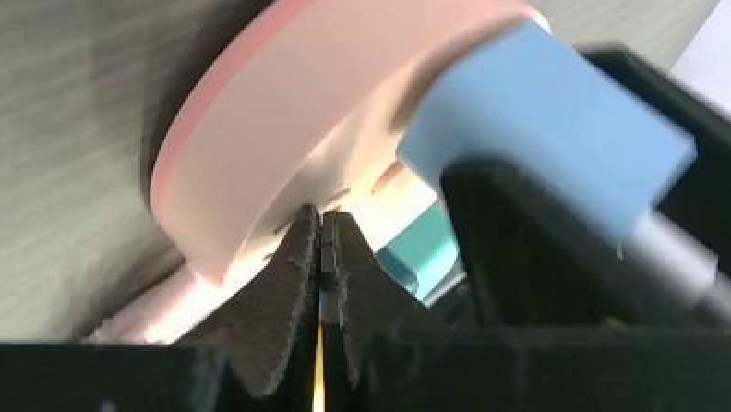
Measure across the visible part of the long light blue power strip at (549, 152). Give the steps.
True size ≈ 4.3 cm
Endpoints: (443, 75), (640, 218)
Apparent size = √((640 − 443)² + (218 − 75)²) = 243 px
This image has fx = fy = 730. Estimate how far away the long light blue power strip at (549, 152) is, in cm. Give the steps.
Distance from the camera = focal length × true size ÷ apparent size = 730 × 4.3 ÷ 243 = 12.9 cm
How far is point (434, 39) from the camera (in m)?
0.14
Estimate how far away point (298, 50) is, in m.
0.13
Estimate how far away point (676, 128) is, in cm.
15.0
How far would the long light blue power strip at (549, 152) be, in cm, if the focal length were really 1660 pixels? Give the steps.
Distance from the camera = focal length × true size ÷ apparent size = 1660 × 4.3 ÷ 243 = 29.4 cm
